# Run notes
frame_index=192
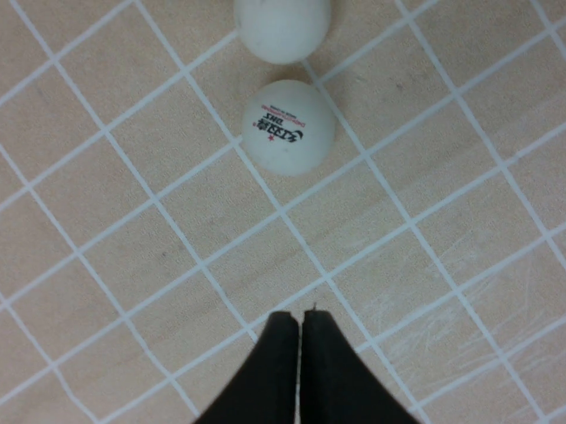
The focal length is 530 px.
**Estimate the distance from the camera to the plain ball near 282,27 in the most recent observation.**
Looking through the camera, the plain ball near 282,27 in the most recent observation is about 8.0 in away.

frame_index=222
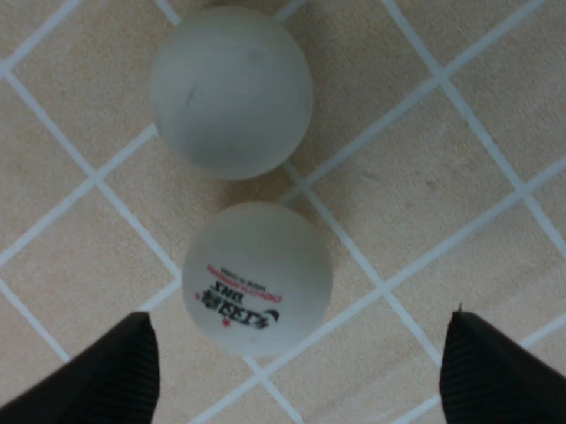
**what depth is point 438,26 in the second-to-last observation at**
Point 438,26 in the second-to-last observation sits 9.2 in from the camera.

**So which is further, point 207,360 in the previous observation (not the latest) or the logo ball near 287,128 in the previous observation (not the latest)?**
In terms of distance to the camera, between point 207,360 in the previous observation (not the latest) and the logo ball near 287,128 in the previous observation (not the latest) the larger belongs to point 207,360 in the previous observation (not the latest).

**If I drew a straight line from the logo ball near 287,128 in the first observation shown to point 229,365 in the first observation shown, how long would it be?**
The segment joining the logo ball near 287,128 in the first observation shown and point 229,365 in the first observation shown has a length of 5.0 in.

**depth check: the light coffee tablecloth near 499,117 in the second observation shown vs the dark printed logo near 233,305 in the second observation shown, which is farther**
Given the light coffee tablecloth near 499,117 in the second observation shown and the dark printed logo near 233,305 in the second observation shown, the farther one from the lens is the light coffee tablecloth.

